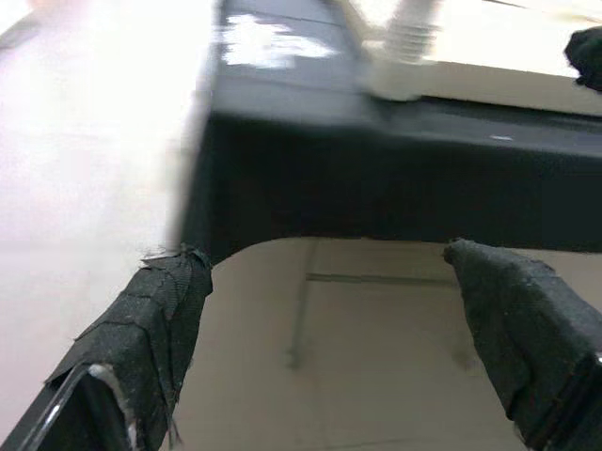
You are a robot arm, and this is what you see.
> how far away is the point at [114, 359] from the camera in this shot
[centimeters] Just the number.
6
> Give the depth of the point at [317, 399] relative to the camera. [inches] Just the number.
33
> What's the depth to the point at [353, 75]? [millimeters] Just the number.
309
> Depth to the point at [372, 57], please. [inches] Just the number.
11
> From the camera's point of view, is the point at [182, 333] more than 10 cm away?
no
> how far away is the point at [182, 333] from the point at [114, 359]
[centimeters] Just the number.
2
